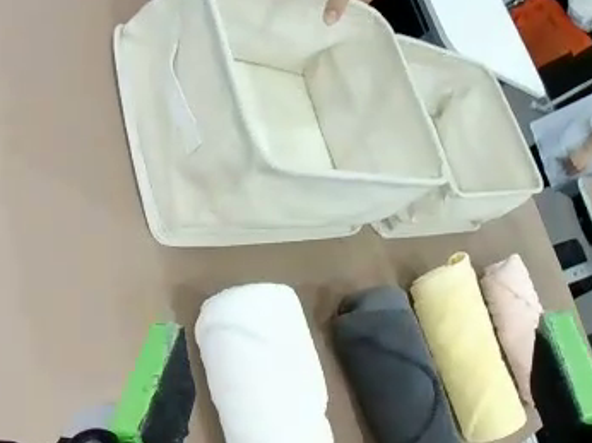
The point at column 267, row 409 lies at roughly 43.5 centimeters from the camera.
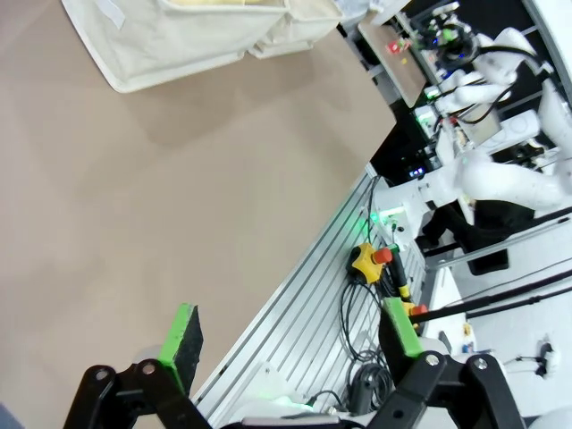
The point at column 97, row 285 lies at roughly 26.7 centimeters from the camera.
